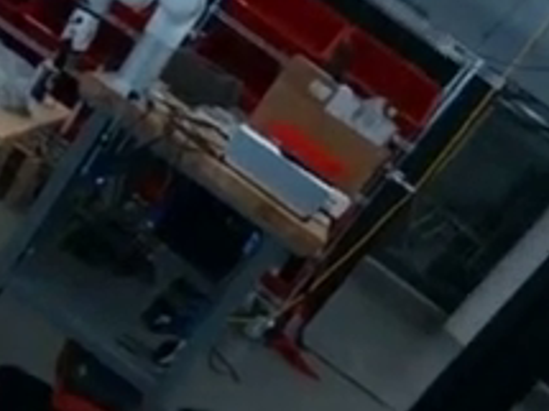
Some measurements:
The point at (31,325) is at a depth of 278.9 centimeters.
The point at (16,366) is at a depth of 237.8 centimeters.
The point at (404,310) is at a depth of 568.1 centimeters.
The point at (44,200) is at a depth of 221.5 centimeters.
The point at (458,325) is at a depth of 551.0 centimeters.
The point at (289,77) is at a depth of 279.8 centimeters.
